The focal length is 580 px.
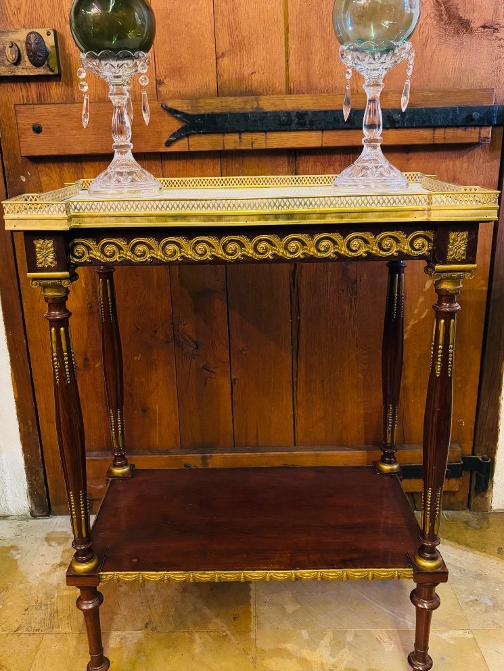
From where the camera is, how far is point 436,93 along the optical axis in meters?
1.37

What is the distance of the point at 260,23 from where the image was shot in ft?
4.41

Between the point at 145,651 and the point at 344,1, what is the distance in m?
1.40

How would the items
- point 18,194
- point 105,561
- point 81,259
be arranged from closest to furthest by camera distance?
point 81,259 → point 105,561 → point 18,194

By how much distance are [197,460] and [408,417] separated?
607 millimetres

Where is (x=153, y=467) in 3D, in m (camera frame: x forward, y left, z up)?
(1.65, 0.28, -0.38)

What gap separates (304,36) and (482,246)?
69 centimetres

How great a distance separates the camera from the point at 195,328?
1.57m

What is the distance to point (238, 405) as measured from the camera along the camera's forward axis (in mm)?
1630

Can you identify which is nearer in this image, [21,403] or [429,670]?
[429,670]

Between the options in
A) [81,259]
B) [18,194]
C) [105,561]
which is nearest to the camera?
[81,259]

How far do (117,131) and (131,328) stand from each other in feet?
1.89

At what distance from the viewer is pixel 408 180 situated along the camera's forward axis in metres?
1.27

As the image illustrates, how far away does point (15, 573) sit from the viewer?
1517 mm

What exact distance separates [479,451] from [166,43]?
4.46 ft

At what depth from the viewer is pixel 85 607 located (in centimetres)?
116

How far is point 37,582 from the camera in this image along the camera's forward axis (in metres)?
1.49

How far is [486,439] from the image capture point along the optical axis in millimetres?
1649

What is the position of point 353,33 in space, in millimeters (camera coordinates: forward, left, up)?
(1072, -190, 566)

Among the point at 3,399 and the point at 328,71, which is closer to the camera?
the point at 328,71

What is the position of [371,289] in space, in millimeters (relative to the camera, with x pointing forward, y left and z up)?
(1540, -317, 122)

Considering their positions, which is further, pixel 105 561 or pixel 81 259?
pixel 105 561

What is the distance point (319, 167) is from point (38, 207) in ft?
2.46
